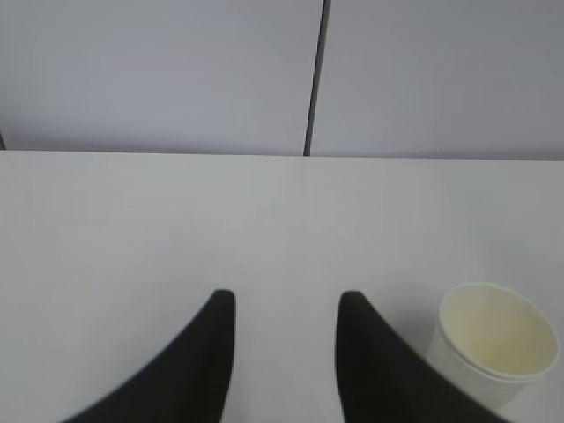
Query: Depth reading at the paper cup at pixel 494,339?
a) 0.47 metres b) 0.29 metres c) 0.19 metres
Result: b
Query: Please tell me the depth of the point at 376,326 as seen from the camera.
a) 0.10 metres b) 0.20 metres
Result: a
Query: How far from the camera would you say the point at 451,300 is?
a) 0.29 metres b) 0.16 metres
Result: a
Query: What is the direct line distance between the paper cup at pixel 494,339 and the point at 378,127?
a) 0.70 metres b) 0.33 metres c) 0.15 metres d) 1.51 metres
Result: b
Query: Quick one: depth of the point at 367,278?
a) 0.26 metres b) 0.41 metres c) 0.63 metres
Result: b
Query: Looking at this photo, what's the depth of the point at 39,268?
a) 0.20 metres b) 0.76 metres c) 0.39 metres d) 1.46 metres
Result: c
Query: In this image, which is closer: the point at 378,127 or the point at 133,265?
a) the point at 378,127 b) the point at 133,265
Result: b
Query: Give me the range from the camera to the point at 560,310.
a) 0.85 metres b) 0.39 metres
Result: b
